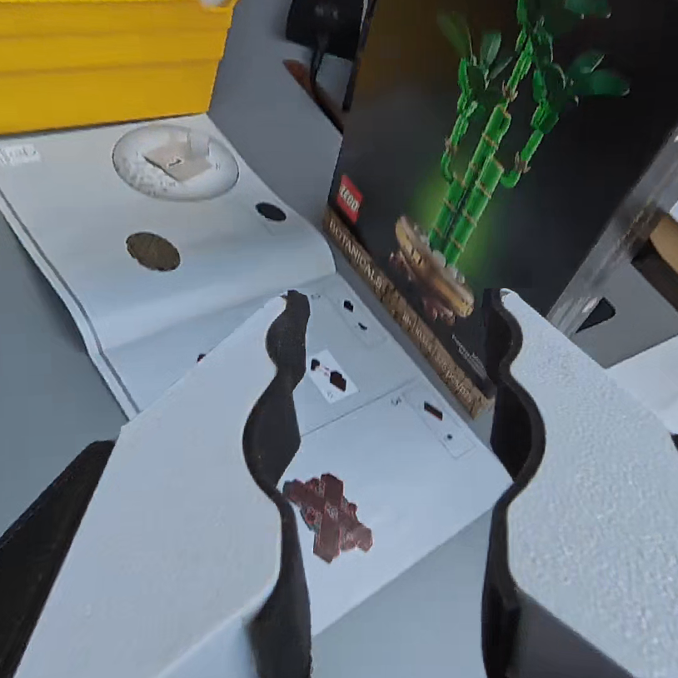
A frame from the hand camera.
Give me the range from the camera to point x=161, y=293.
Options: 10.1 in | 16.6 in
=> 16.6 in
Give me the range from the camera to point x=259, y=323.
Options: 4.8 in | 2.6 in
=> 4.8 in
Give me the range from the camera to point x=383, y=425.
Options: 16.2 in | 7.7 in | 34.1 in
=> 16.2 in
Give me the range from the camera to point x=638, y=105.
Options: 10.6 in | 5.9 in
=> 10.6 in
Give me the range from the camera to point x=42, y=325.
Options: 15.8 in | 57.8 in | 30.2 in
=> 15.8 in
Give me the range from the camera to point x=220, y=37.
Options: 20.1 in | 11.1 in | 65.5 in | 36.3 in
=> 20.1 in
